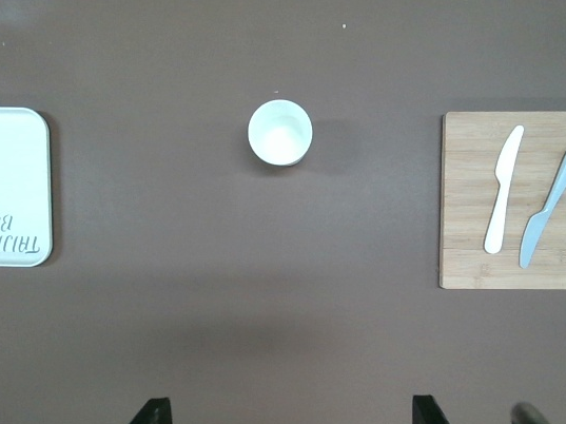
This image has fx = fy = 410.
In the tool frame, the up-or-down offset from the tool line to the white cup is 7 inches up.
Moving straight along its axis, the tool tip reaches the level of the white cup after 15 inches.
Measured against the claw, the white cup lies left.
